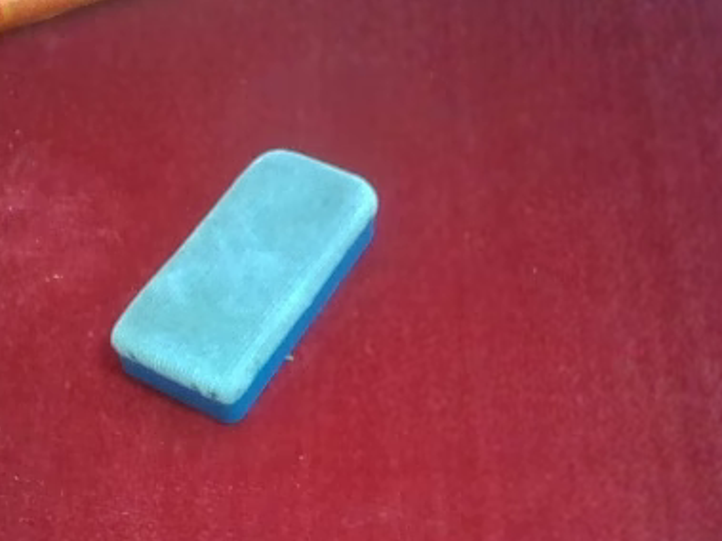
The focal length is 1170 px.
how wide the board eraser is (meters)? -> 0.057
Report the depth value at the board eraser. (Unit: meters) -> 0.433
